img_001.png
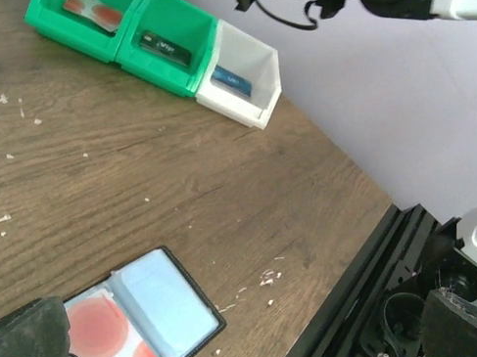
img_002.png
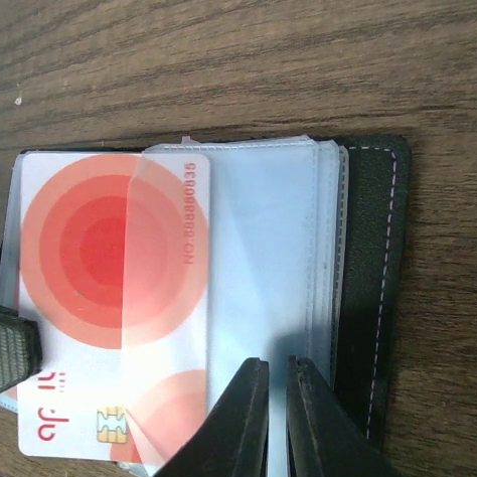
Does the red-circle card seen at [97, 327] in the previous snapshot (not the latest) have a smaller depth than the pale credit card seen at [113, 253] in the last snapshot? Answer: No.
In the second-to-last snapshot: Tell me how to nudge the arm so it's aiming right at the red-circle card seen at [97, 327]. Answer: 120 mm to the left, 170 mm down.
